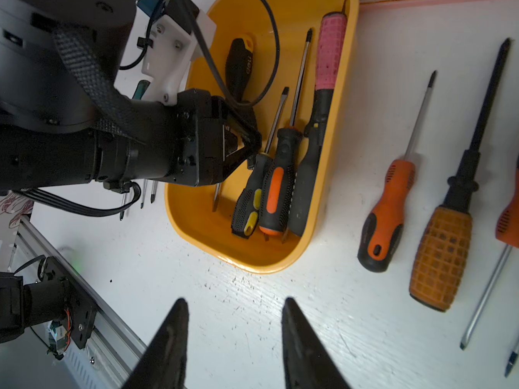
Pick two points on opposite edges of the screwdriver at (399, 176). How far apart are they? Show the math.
True size ≈ 15.8 cm
Endpoints: (369, 270), (435, 70)
Size in the image = √((435 − 369)² + (270 − 70)²) = 211 px
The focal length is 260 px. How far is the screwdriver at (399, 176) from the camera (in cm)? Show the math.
Distance from the camera = focal length × true size ÷ size in the image = 260 × 15.8 ÷ 211 = 19.5 cm
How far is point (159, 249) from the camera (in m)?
0.360
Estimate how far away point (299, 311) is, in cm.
8.2
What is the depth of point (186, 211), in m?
0.286
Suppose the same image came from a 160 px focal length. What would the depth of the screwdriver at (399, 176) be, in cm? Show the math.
Distance from the camera = focal length × true size ÷ size in the image = 160 × 15.8 ÷ 211 = 12.0 cm
